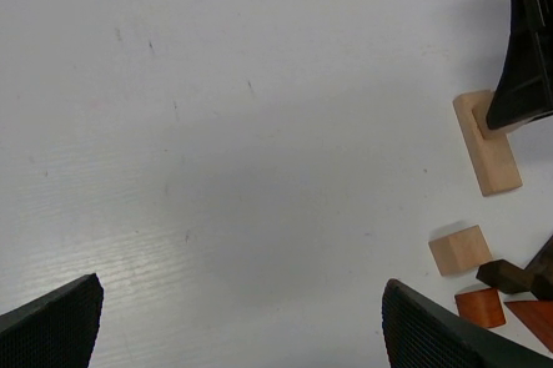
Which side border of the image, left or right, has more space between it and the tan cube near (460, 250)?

Left

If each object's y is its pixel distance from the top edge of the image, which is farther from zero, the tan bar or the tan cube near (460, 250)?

The tan cube

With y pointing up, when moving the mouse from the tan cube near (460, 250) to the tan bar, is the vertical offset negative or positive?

Positive

